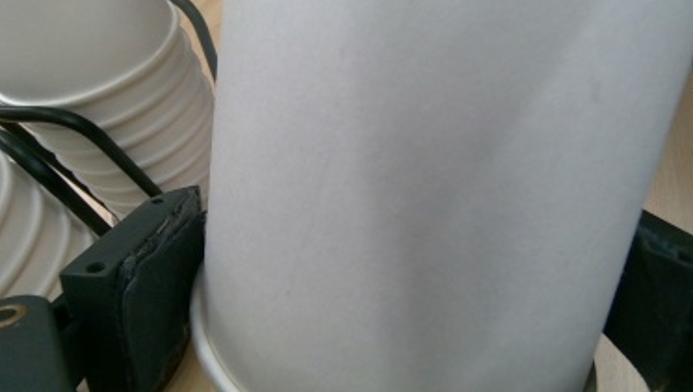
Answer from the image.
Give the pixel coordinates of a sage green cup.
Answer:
There isn't a sage green cup in this view.
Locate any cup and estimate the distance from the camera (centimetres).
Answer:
(x=426, y=190), 5.2 centimeters
